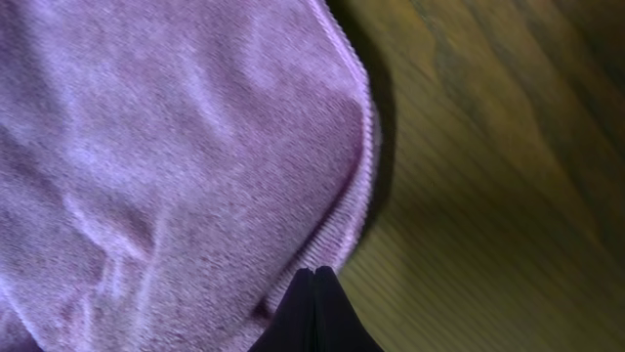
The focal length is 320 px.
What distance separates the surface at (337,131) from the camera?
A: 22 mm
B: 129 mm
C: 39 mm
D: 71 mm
B
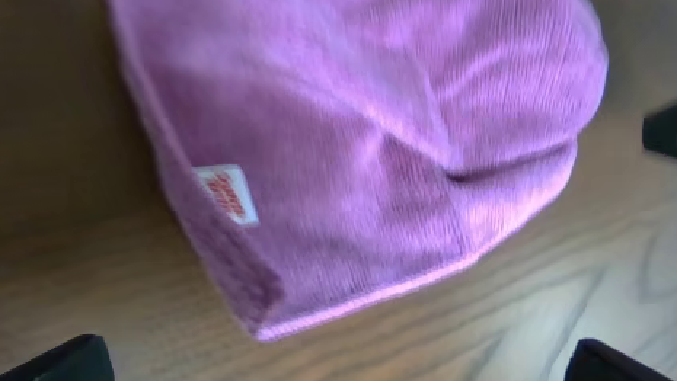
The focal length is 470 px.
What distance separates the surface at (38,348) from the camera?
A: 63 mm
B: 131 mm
B
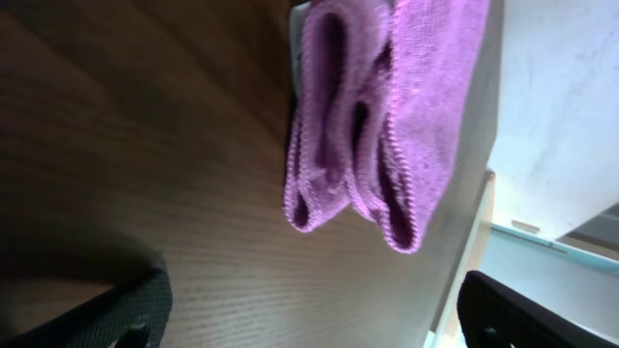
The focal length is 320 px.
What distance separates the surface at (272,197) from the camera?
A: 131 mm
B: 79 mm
A
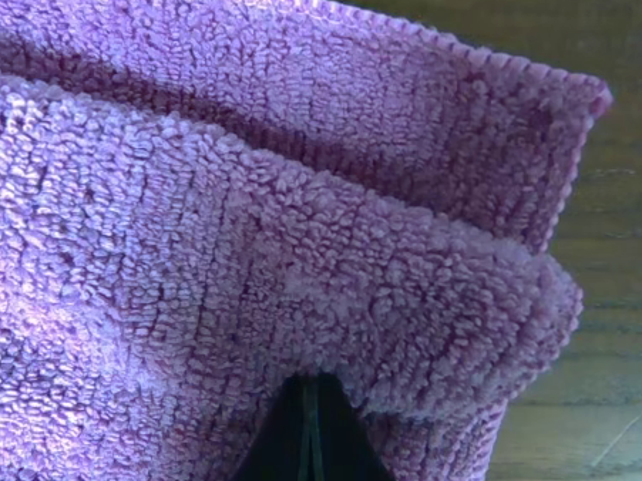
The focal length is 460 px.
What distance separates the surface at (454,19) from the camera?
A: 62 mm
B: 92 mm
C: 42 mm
B
